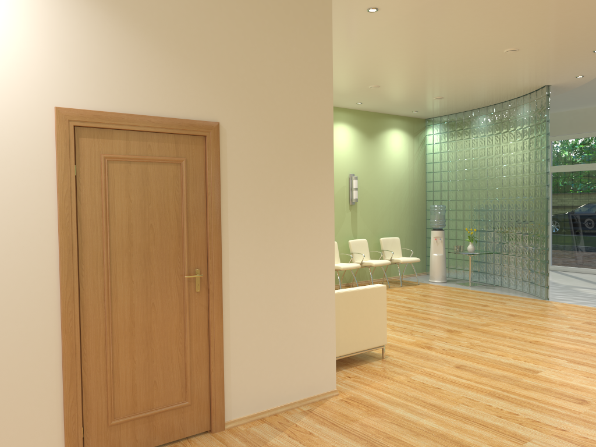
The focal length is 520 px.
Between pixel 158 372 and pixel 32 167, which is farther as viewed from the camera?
pixel 158 372

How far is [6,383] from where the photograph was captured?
278 cm

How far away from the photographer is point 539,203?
829cm

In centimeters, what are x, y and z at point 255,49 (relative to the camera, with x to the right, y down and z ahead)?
(-30, -124, 368)

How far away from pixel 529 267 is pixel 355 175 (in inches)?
137

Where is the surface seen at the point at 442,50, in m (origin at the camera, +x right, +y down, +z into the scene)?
(1.70, -2.04, 6.11)

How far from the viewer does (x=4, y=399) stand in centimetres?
278

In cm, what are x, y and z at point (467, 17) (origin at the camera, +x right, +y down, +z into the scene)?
(164, -200, 502)

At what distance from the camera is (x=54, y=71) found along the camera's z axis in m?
2.89

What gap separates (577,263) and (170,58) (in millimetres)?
10681

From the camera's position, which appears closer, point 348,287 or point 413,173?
point 348,287

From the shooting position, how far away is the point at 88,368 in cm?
304

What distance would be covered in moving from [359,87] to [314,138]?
4.26 m

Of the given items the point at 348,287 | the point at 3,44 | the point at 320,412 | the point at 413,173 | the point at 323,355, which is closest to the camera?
the point at 3,44

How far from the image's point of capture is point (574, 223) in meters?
11.2

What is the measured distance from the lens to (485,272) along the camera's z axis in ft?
32.3

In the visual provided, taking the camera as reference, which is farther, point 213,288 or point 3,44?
point 213,288

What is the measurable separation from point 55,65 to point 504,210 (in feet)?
27.0

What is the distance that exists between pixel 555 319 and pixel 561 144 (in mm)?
6055

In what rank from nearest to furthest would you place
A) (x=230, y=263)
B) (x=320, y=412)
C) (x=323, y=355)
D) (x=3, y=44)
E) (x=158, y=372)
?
(x=3, y=44)
(x=158, y=372)
(x=230, y=263)
(x=320, y=412)
(x=323, y=355)

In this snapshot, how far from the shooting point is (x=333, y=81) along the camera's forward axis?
7541 millimetres

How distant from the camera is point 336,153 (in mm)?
9566

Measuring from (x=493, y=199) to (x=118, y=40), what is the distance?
8062 mm
